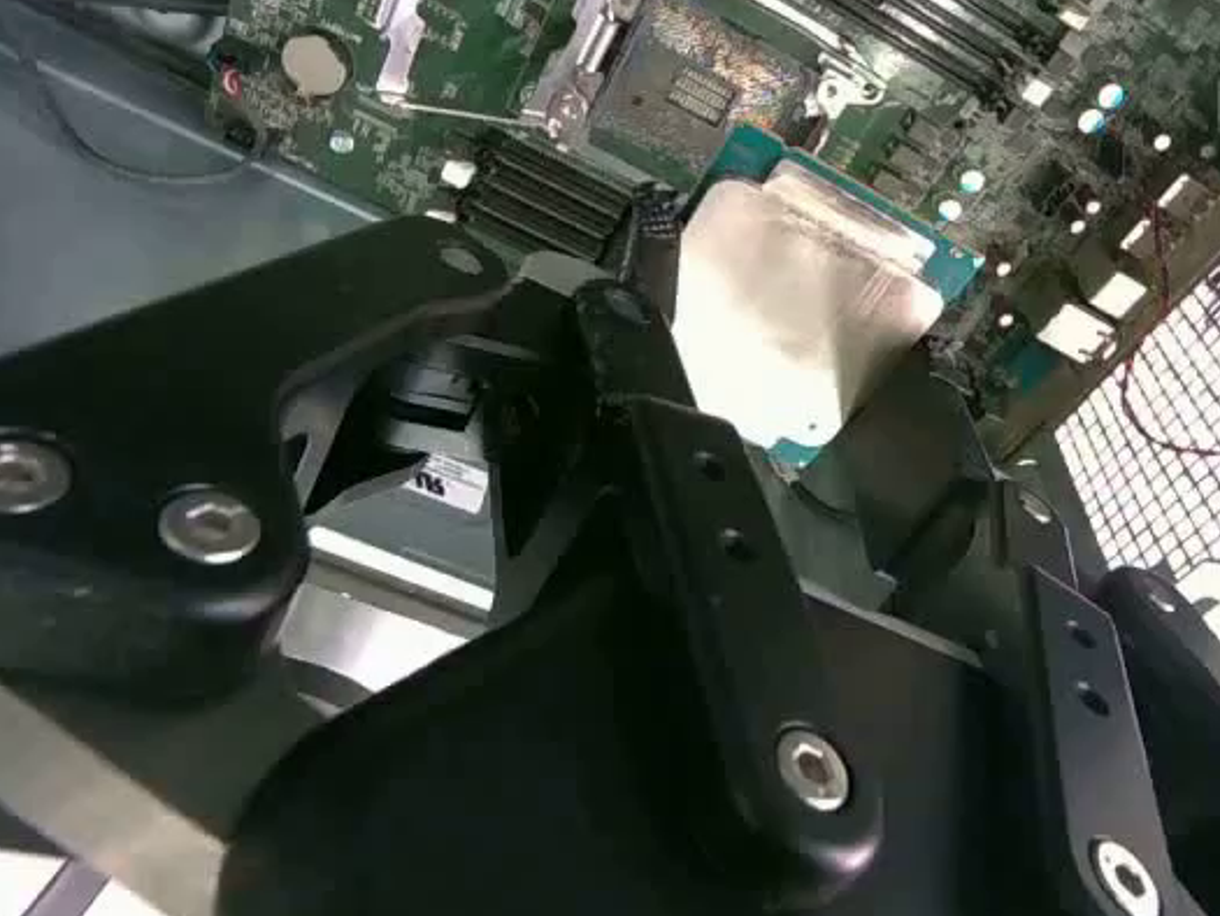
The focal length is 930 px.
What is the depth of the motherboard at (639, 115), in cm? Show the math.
True size: about 33.2 cm
Edge pixels: (214, 115), (1218, 115)
Size in the image = 1218 - 214 = 1004 px
Depth = focal length * true size / size in the image = 930 * 33.2 / 1004 = 30.8 cm
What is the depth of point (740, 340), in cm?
14.6
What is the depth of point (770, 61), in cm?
29.0
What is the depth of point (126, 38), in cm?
30.7
